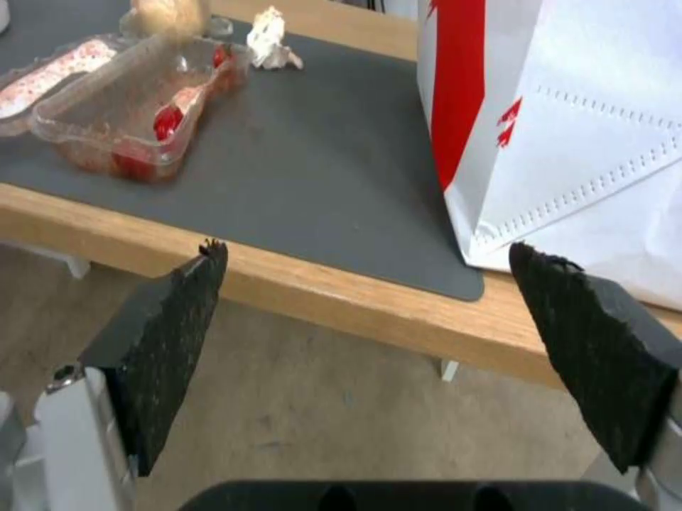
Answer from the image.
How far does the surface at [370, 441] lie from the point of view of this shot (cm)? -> 100.3 centimeters
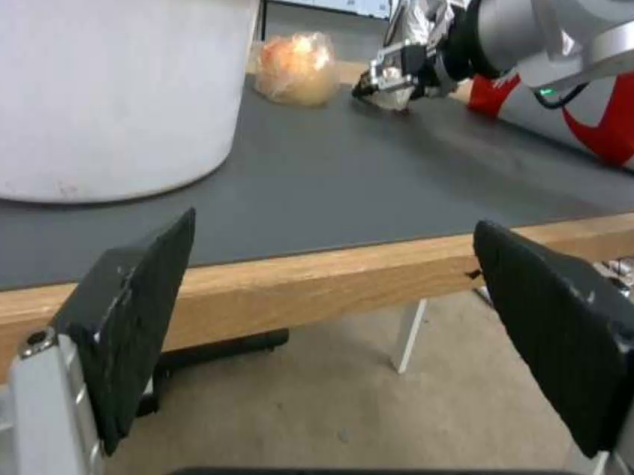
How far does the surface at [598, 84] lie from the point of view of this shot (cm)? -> 44.0 centimeters
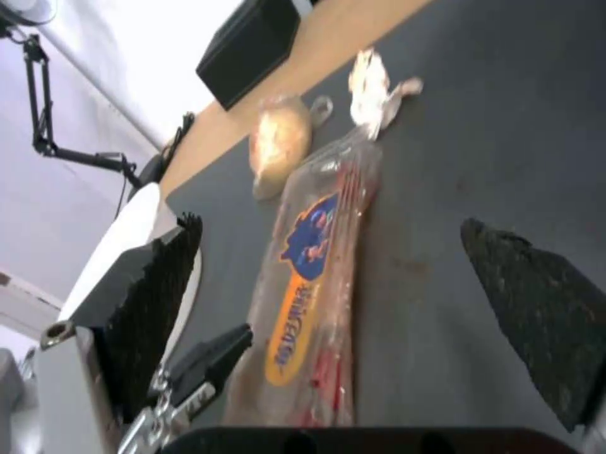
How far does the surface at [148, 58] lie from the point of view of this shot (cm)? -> 85.3 centimeters
